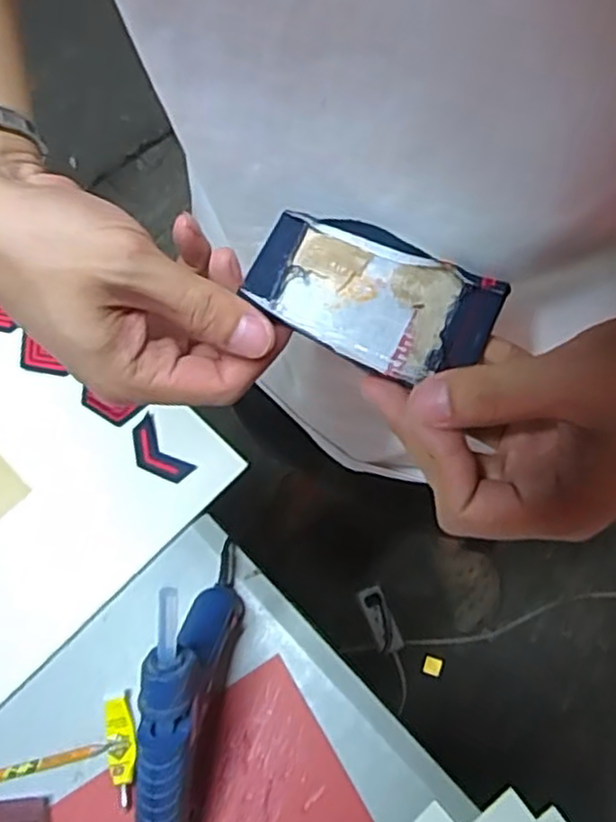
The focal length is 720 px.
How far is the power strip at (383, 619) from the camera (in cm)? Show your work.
Edges: (366, 588), (395, 653)
True span ~ 12.1 cm
Span in the image = sqrt((395 - 366)**2 + (653 - 588)**2) = 71 px
Depth = focal length * true span / span in the image = 720 * 12.1 / 71 = 122.7 cm
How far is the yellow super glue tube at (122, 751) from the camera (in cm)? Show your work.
Edges: (118, 695), (125, 810)
True span ~ 8.4 cm
Span in the image = sqrt((125 - 118)**2 + (810 - 695)**2) = 115 px
Depth = focal length * true span / span in the image = 720 * 8.4 / 115 = 52.6 cm
